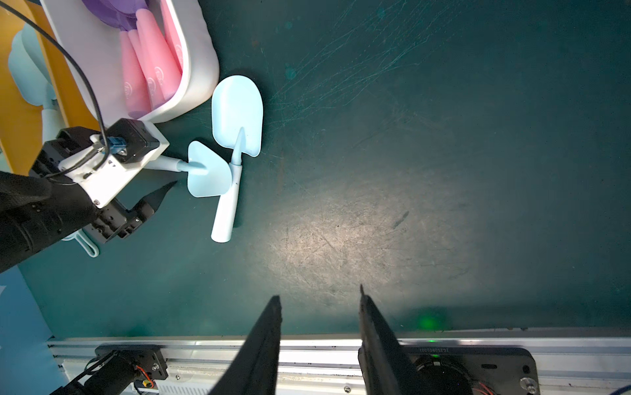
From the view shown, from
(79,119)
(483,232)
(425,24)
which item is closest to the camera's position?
(425,24)

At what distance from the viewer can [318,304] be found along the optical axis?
12.38 inches

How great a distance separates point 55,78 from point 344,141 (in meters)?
0.356

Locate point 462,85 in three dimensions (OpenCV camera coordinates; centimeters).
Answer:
(14.1, -9.2, 21.1)

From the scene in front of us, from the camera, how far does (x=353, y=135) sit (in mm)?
249

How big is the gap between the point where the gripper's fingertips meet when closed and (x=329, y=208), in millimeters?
185

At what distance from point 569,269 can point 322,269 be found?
25.8 cm

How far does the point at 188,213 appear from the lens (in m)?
0.344

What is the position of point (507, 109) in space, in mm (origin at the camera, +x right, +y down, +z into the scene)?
(180, -68, 206)

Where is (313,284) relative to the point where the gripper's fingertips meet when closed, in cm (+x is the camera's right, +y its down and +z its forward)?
(-0.3, 7.4, 21.4)

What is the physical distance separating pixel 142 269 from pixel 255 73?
38.9 cm

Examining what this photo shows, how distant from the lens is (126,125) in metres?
0.213

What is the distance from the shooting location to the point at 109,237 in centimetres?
26.1

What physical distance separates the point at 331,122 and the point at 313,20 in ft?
0.327

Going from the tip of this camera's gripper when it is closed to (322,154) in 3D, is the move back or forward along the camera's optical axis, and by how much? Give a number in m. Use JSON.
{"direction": "forward", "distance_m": 0.169}

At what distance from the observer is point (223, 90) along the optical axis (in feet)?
0.869

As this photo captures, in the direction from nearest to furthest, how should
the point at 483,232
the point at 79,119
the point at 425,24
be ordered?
1. the point at 425,24
2. the point at 483,232
3. the point at 79,119

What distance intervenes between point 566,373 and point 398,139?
0.303 m

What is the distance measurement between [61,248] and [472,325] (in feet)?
2.445

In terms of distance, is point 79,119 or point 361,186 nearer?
point 361,186

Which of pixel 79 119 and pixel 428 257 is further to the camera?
pixel 79 119

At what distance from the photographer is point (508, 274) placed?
23.8 centimetres

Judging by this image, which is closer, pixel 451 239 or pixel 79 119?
pixel 451 239

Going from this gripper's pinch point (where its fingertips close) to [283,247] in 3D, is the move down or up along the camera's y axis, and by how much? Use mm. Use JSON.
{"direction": "down", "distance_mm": 25}

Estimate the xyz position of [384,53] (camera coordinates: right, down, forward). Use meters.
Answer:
(0.070, -0.127, 0.223)

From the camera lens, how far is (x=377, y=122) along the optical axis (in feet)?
0.785

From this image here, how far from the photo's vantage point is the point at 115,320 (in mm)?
468
